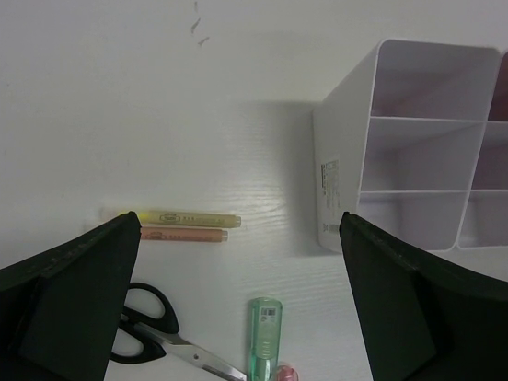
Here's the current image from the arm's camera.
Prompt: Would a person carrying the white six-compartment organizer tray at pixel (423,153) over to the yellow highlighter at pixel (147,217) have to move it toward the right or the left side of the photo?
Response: Left

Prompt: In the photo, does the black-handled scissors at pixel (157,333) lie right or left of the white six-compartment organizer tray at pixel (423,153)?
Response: Left

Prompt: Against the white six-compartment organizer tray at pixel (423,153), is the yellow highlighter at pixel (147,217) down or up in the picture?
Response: Down

